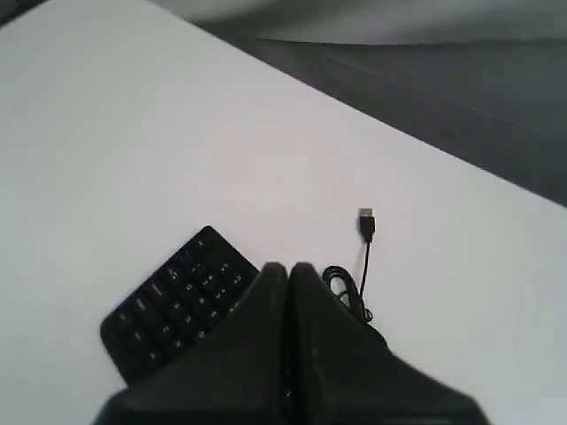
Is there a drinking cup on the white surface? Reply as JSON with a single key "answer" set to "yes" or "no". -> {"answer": "no"}
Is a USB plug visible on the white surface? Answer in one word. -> yes
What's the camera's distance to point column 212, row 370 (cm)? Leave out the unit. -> 6.5
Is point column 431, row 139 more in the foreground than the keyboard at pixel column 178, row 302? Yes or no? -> No.
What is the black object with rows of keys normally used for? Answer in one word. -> typing
